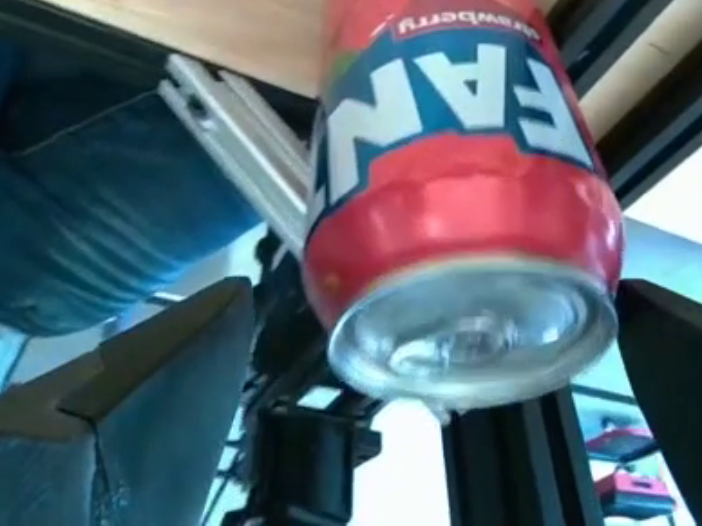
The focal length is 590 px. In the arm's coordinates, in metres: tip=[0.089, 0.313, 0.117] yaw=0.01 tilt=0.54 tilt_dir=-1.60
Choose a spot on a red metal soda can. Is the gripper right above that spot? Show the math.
Red metal soda can: at (464, 246)
Where the gripper would land: (436, 304)
Gap right in the picture ≈ 0.003 m
Gap up in the picture ≈ 0.016 m
Picture right, in the arm's axes = (cos(yaw), sin(yaw)) = (cos(0.01), sin(0.01)) = (1.000, 0.010)
Picture up, in the arm's axes = (-sin(yaw), cos(yaw)) = (-0.010, 1.000)
Move = gap right * picture right + gap up * picture up = 0.003 * (1.000, 0.010) + 0.016 * (-0.010, 1.000) = (0.003, 0.016) m
Target = tip + move = (0.089, 0.313) + (0.003, 0.016) = (0.092, 0.329) m
Length of the move = sqrt(0.003^2 + 0.016^2) = 0.016 m
Lined up (within 0.02 m)? 0.016 < 0.02, so yes
